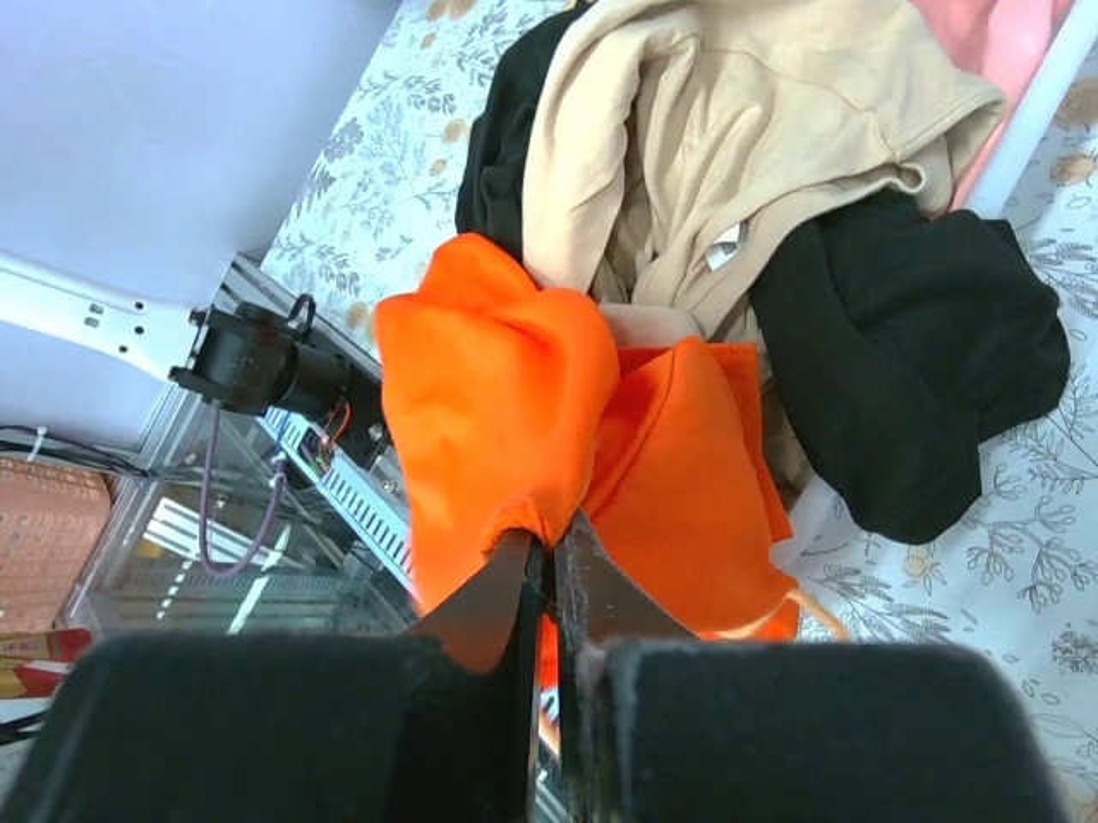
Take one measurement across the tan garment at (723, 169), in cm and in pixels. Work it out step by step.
Real span: about 20.0 cm
Endpoints: (525, 169), (961, 169)
Span in pixels = 961 - 525 = 436 px
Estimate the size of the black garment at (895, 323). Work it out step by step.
Real span: about 11.4 cm
Endpoints: (822, 216), (977, 442)
Span in pixels = sqrt((977 - 822)^2 + (442 - 216)^2) = 274 px
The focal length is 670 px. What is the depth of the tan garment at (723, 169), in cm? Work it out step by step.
Distance = focal length * real span / span in pixels = 670 * 20.0 / 436 = 30.7 cm
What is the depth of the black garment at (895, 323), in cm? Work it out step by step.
Distance = focal length * real span / span in pixels = 670 * 11.4 / 274 = 27.9 cm
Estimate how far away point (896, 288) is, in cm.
25.9
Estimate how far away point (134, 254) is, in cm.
76.1
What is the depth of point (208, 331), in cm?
51.3
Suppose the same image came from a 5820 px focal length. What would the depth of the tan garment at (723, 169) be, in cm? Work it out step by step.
Distance = focal length * real span / span in pixels = 5820 * 20.0 / 436 = 267.0 cm
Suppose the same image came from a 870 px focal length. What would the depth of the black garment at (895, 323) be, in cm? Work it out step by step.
Distance = focal length * real span / span in pixels = 870 * 11.4 / 274 = 36.2 cm
